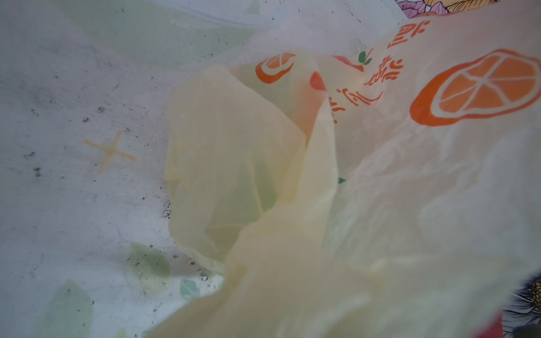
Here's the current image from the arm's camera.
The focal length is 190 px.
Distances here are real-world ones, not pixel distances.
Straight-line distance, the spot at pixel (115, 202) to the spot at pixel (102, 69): 0.10 metres.
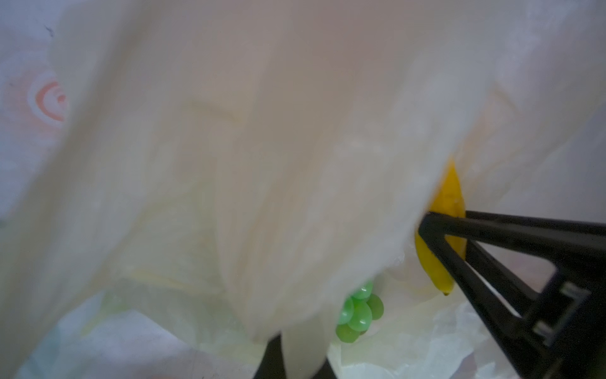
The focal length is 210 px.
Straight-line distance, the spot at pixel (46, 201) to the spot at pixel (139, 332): 0.09 metres.
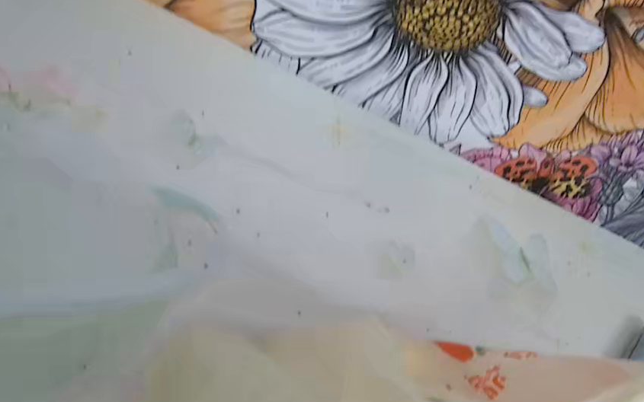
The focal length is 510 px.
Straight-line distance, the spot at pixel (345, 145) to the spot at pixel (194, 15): 0.17 metres.
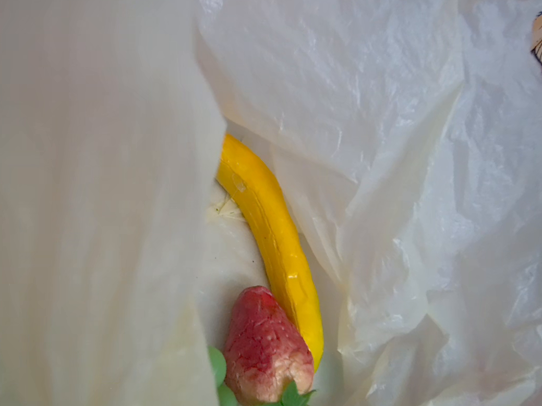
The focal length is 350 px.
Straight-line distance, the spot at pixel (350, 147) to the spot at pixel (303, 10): 0.07 metres.
